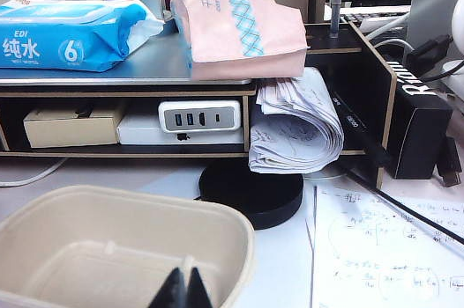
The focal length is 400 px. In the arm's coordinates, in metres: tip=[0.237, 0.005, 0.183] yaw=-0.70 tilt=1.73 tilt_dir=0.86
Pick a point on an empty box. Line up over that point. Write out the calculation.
Empty box: at (115, 194)
Going straight down, the gripper lands: below the image
Error right in the image: about -0.092 m
Error up in the image: about 0.204 m
Image right, in the arm's axes = (cos(yaw), sin(yaw)) = (cos(-0.70), sin(-0.70)) = (0.765, -0.644)
Image up, in the arm's axes = (-sin(yaw), cos(yaw)) = (0.644, 0.765)
Move = error right * image right + error up * image up = -0.092 * (0.765, -0.644) + 0.204 * (0.644, 0.765) = (0.061, 0.215) m
New position = tip + move = (0.237, 0.005) + (0.061, 0.215) = (0.298, 0.220) m
Length of the move = sqrt(0.061^2 + 0.215^2) = 0.223 m
Already lined up (within 0.02 m)? 0.223 >= 0.02, so no
